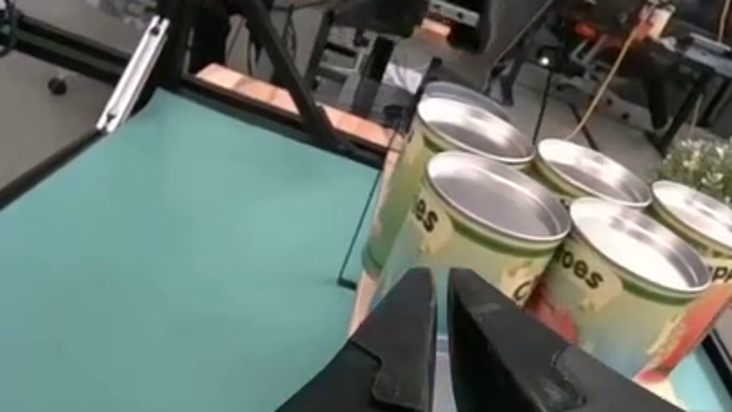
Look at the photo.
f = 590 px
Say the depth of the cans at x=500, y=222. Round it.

about 23 centimetres

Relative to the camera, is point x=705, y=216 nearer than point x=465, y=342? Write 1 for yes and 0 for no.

0

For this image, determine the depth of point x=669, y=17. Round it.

about 380 centimetres

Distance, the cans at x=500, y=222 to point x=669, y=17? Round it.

about 427 centimetres

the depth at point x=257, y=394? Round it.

about 43 centimetres

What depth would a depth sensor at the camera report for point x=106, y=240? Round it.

about 51 centimetres

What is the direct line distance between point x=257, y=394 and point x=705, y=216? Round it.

about 32 centimetres

